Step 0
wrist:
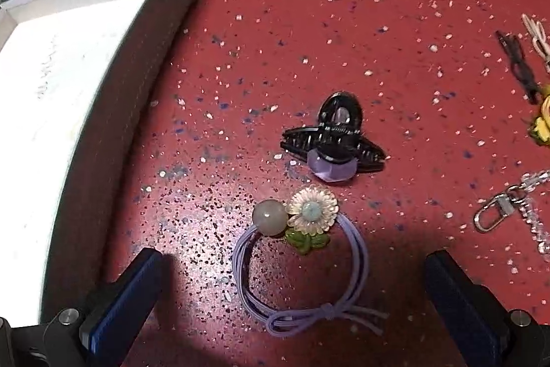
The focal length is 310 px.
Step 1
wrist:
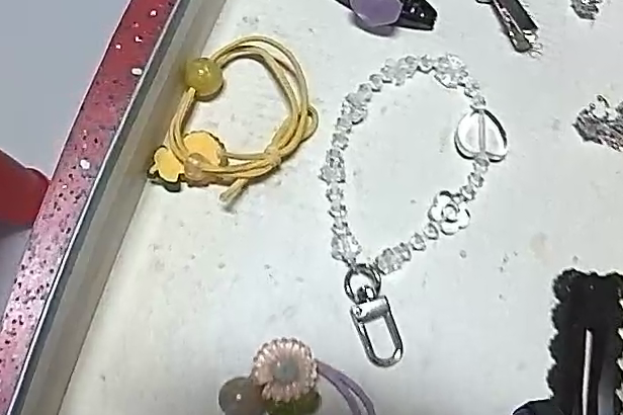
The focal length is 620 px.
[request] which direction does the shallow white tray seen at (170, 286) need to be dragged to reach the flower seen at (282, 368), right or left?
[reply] right
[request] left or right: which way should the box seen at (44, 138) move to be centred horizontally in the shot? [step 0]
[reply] right
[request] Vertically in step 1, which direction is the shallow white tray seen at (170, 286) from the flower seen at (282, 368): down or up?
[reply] up
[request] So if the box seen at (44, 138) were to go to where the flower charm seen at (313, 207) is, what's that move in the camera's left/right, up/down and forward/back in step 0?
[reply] 5.8 inches right / 1.2 inches down / 0.6 inches back
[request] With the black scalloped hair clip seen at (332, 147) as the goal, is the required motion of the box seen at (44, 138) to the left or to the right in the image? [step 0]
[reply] right
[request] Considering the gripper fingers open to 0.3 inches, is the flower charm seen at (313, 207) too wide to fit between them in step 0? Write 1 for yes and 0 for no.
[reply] 1
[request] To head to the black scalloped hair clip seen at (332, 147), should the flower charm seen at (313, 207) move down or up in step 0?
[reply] up
